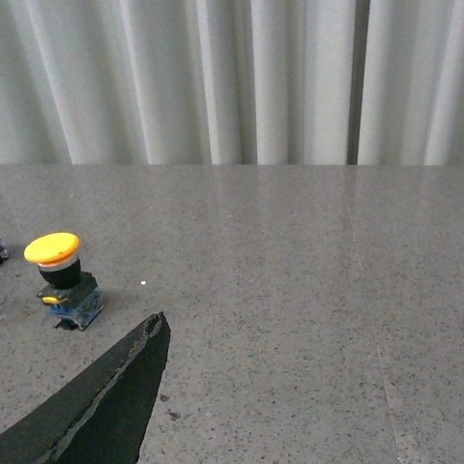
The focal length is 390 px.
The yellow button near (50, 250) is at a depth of 28.9 centimeters.
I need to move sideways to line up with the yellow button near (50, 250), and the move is 18.3 centimeters left.
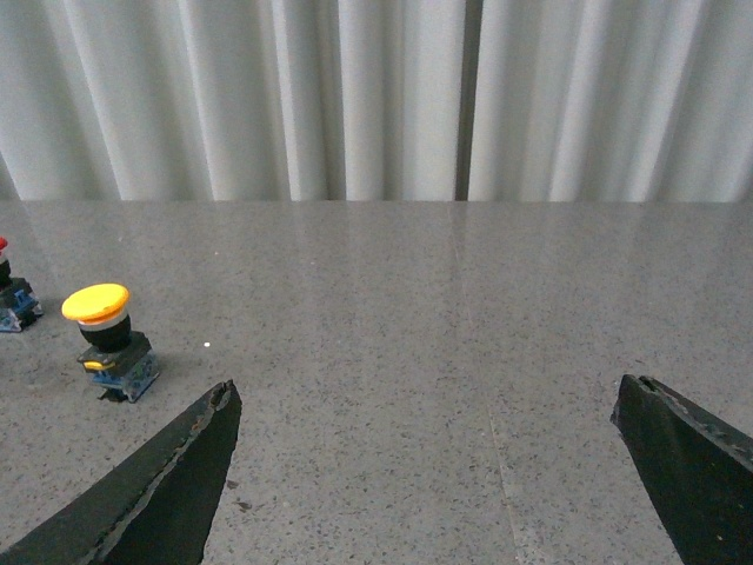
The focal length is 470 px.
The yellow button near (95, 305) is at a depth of 29.0 centimeters.
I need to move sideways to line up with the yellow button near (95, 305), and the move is 18.4 centimeters left.
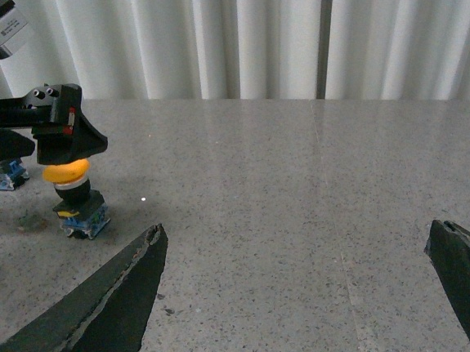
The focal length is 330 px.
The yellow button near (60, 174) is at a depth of 28.3 centimeters.
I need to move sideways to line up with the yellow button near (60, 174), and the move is 18.5 centimeters left.
